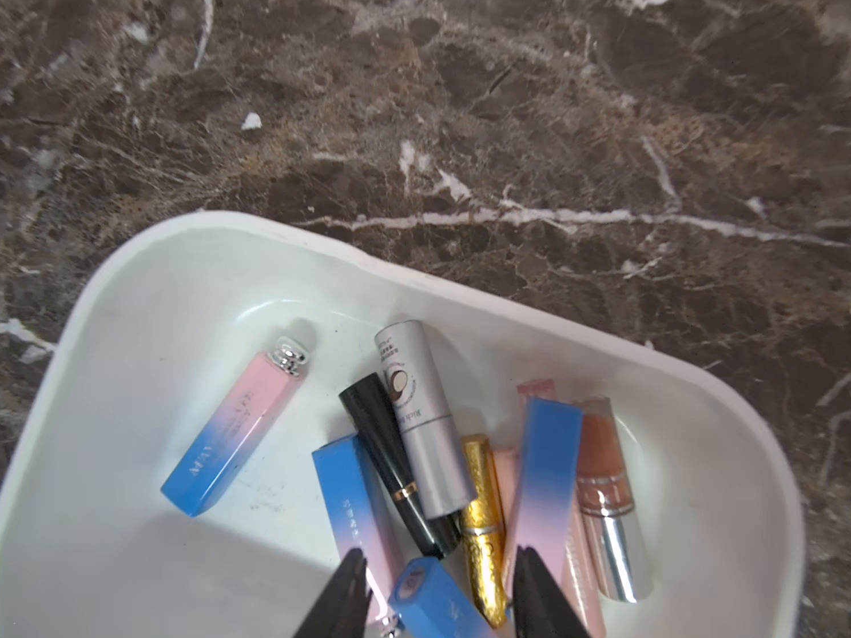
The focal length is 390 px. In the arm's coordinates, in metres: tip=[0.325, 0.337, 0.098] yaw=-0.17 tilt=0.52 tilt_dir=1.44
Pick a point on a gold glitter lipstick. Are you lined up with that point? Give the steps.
Gold glitter lipstick: at (483, 517)
Going straight down, the gripper lands at: (444, 467)
Offset right in the picture ~ 0.016 m
Offset up in the picture ~ -0.024 m
Picture right, in the arm's axes = (cos(yaw), sin(yaw)) = (cos(-0.17), sin(-0.17)) = (0.986, -0.169)
Picture up, in the arm's axes = (-sin(yaw), cos(yaw)) = (0.169, 0.986)
Move = offset right * picture right + offset up * picture up = 0.016 * (0.986, -0.169) + (-0.024) * (0.169, 0.986) = (0.012, -0.026) m
Target = tip + move = (0.325, 0.337) + (0.012, -0.026) = (0.337, 0.311) m
Distance to move = sqrt(0.012**2 + (-0.026)**2) = 0.029 m
Lined up (within 0.02 m)? 0.029 >= 0.02, so no
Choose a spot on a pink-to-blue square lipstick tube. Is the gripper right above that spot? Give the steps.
Pink-to-blue square lipstick tube: at (357, 515)
Going straight down, the gripper lands at: (444, 467)
Offset right in the picture ~ -0.037 m
Offset up in the picture ~ -0.023 m
Picture right, in the arm's axes = (cos(yaw), sin(yaw)) = (cos(-0.17), sin(-0.17)) = (0.986, -0.169)
Picture up, in the arm's axes = (-sin(yaw), cos(yaw)) = (0.169, 0.986)
Move = offset right * picture right + offset up * picture up = -0.037 * (0.986, -0.169) + (-0.023) * (0.169, 0.986) = (-0.040, -0.016) m
Target = tip + move = (0.325, 0.337) + (-0.040, -0.016) = (0.285, 0.321) m
Distance to move = sqrt((-0.040)**2 + (-0.016)**2) = 0.043 m
Lined up (within 0.02 m)? 0.043 >= 0.02, so no
